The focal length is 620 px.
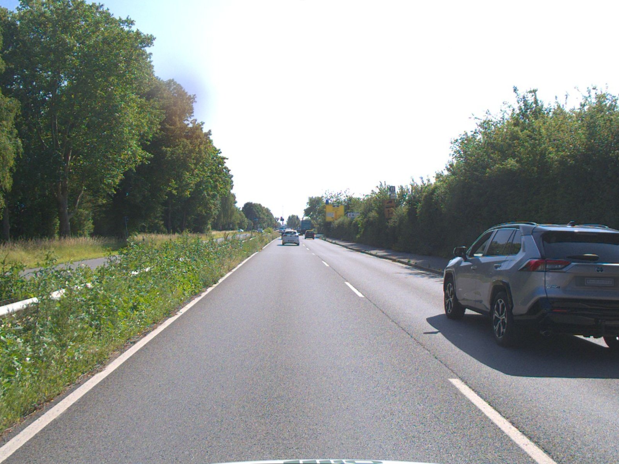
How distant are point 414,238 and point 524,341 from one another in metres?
34.0

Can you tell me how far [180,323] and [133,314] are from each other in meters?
1.21

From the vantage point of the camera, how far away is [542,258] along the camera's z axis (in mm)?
7623

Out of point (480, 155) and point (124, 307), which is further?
point (480, 155)

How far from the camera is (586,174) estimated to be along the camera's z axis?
721 inches

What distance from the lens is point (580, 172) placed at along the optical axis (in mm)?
18696

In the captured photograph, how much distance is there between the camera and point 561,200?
20.0 meters

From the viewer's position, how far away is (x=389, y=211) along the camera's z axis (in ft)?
170

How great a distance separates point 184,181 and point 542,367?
5099cm

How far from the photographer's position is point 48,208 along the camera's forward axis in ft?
211

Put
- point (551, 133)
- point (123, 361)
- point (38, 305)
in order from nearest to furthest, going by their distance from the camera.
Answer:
point (38, 305) → point (123, 361) → point (551, 133)

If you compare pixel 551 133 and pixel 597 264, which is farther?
pixel 551 133

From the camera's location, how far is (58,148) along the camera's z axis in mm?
42585

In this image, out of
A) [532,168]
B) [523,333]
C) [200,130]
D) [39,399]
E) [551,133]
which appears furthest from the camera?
[200,130]

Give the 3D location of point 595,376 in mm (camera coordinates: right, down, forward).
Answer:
(3108, 1494, 6842)

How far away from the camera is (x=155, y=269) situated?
12762 millimetres

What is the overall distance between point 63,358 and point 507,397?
428cm

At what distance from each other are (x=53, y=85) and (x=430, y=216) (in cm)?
2821

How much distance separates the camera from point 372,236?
56.7m

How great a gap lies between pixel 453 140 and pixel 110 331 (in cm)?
2311

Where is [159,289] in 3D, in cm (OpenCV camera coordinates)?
(-271, 100, 1127)

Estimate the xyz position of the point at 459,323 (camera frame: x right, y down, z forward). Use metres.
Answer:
(2.55, 1.48, 10.66)

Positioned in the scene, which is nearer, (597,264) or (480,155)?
(597,264)
